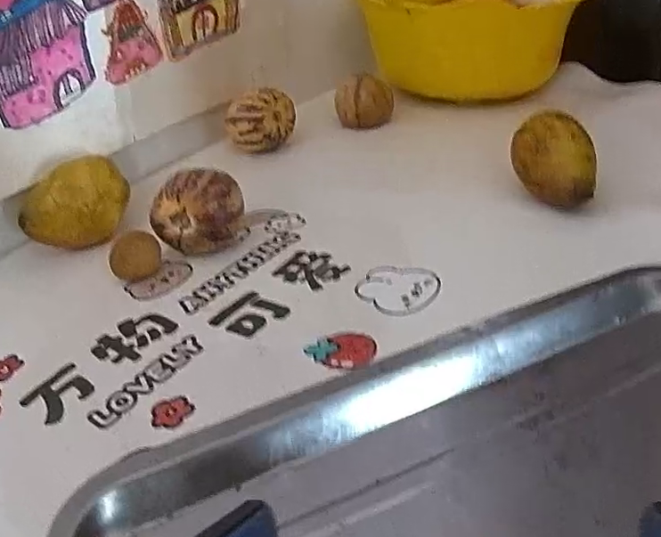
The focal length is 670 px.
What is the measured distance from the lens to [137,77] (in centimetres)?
44.8

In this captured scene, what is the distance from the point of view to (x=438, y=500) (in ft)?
0.691

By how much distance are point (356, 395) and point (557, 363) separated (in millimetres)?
86

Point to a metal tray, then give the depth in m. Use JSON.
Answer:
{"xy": [416, 357], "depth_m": 0.254}

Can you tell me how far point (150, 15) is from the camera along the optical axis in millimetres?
443

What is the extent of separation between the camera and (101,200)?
0.388 meters

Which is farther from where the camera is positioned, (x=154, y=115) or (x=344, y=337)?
(x=154, y=115)

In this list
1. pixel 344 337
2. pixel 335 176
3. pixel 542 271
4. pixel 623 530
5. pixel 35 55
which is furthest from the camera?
pixel 335 176

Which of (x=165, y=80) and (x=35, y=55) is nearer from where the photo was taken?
(x=35, y=55)

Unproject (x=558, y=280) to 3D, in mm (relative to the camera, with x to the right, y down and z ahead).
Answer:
(114, 5, 320)

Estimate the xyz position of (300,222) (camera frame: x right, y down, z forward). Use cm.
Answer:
(-1.8, -2.8, 40.1)

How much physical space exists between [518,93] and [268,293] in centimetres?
33.1

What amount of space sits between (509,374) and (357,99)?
12.58 inches

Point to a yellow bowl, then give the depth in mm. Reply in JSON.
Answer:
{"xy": [465, 36], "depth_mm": 498}

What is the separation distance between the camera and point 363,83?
20.49 inches

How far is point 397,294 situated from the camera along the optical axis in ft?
1.062

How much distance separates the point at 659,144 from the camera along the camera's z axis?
46.5 centimetres

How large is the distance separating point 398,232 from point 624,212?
0.140 meters

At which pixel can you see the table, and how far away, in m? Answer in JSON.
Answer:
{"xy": [451, 215], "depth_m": 0.388}

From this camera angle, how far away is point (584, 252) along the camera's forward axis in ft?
1.115
